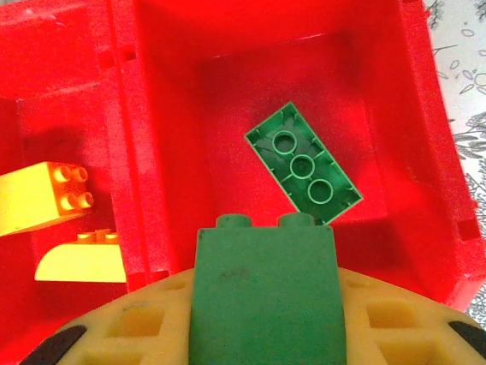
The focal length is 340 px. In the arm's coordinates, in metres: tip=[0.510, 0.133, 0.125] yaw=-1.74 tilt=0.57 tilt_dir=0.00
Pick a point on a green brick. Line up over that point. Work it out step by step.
Green brick: at (268, 304)
Where the gripper would land: (266, 286)
Offset right in the image: about 0.004 m
Offset up in the image: about 0.005 m (measured in the arm's xy plane; from this camera angle, the point appears below the landing spot)
Image right, in the arm's axes = (cos(yaw), sin(yaw)) = (cos(-1.74), sin(-1.74)) = (-0.168, -0.986)
Image up, in the arm's axes = (-sin(yaw), cos(yaw)) = (0.986, -0.168)
Move = offset right * image right + offset up * image up = 0.004 * (-0.168, -0.986) + 0.005 * (0.986, -0.168) = (0.004, -0.005) m
Target = tip + move = (0.510, 0.133) + (0.004, -0.005) = (0.514, 0.128) m
Length of the move = sqrt(0.004^2 + (-0.005)^2) = 0.006 m
Lined up before the move (within 0.02 m)? 0.006 < 0.02, so yes
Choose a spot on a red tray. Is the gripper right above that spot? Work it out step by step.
Red tray: at (228, 37)
Where the gripper would land: (266, 286)
Offset right in the image: about -0.026 m
Offset up in the image: about 0.112 m
Image right, in the arm's axes = (cos(yaw), sin(yaw)) = (cos(-1.74), sin(-1.74)) = (-0.168, -0.986)
Image up, in the arm's axes = (-sin(yaw), cos(yaw)) = (0.986, -0.168)
Move = offset right * image right + offset up * image up = -0.026 * (-0.168, -0.986) + 0.112 * (0.986, -0.168) = (0.115, 0.007) m
Target = tip + move = (0.510, 0.133) + (0.115, 0.007) = (0.625, 0.140) m
Length of the move = sqrt(0.115^2 + 0.007^2) = 0.115 m
Lined up (within 0.02 m)? 0.115 >= 0.02, so no
